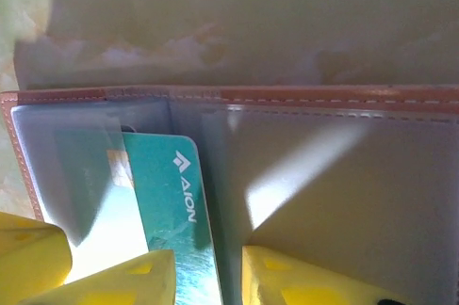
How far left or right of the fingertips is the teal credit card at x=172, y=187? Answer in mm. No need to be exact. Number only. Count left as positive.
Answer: 9
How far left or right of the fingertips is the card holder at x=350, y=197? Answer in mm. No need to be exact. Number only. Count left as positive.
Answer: -31
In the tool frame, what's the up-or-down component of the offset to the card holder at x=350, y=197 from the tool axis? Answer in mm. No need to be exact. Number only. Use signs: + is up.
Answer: 24
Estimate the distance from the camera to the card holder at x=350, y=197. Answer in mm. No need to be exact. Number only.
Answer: 80
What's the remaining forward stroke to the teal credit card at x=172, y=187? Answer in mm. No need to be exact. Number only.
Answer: 8
